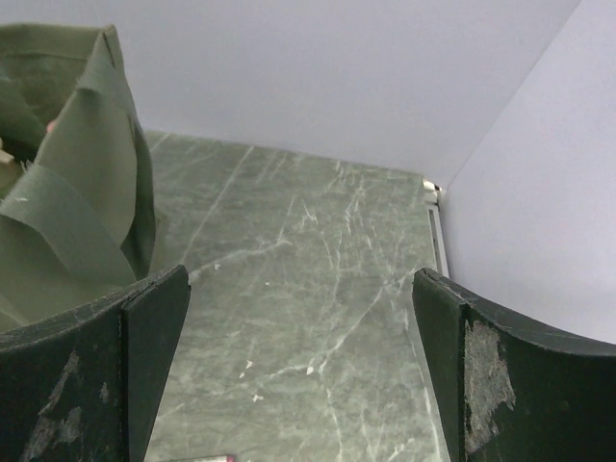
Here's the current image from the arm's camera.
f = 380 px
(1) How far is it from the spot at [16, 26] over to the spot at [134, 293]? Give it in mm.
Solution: My estimate is 325 millimetres.
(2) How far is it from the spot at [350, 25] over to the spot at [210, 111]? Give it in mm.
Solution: My estimate is 272 millimetres.
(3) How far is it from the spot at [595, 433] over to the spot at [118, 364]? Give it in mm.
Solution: My estimate is 96 millimetres.
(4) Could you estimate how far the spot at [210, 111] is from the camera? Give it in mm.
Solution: Somewhere near 637 millimetres.
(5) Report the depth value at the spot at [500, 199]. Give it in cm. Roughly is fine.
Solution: 54 centimetres from the camera.
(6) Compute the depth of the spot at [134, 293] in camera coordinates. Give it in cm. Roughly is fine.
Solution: 11 centimetres.
